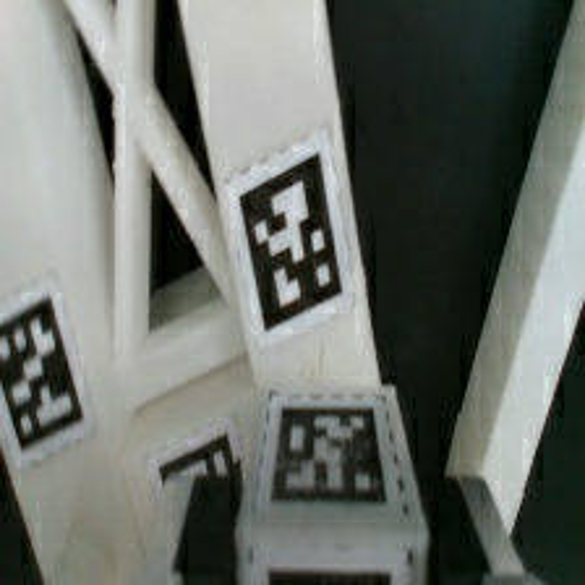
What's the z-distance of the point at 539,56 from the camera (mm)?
Somewhere near 178 millimetres.
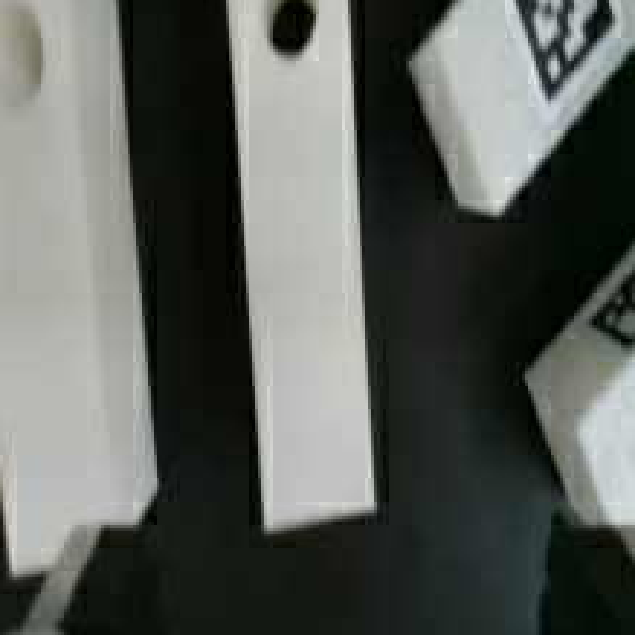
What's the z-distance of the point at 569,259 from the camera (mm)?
Somewhere near 147 millimetres.
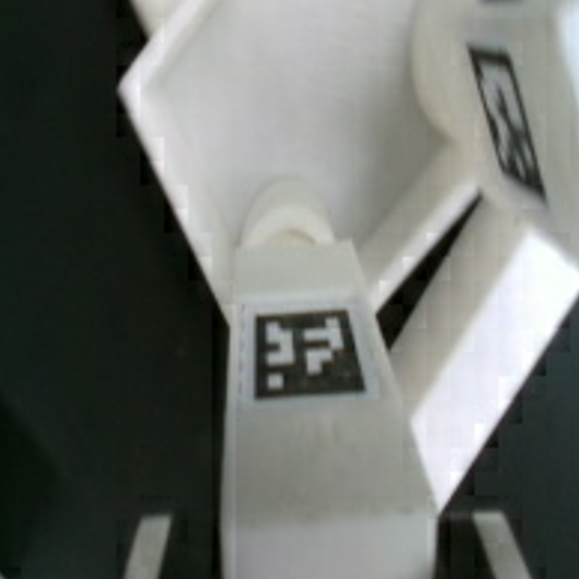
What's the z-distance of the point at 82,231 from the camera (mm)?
Somewhere near 158 millimetres.
